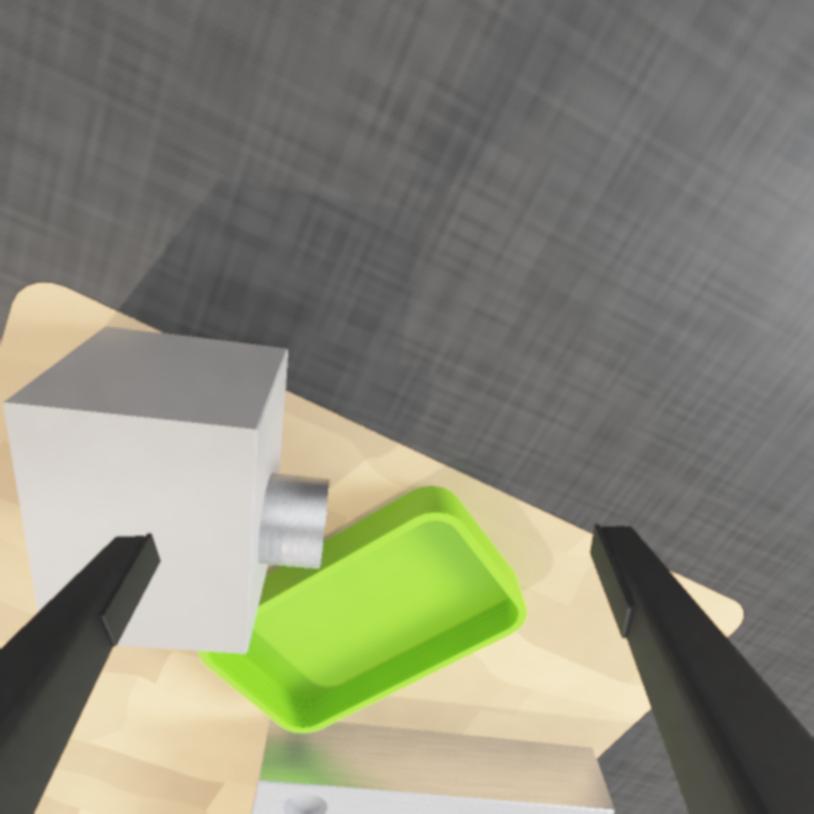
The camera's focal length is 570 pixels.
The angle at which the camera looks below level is 64°.
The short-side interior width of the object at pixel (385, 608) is 6 centimetres.
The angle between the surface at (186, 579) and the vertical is 90°.
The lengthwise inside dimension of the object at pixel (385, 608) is 11 centimetres.
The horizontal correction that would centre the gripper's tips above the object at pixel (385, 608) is 10 centimetres.
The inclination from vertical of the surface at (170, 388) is 0°.
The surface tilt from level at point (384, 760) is 90°.
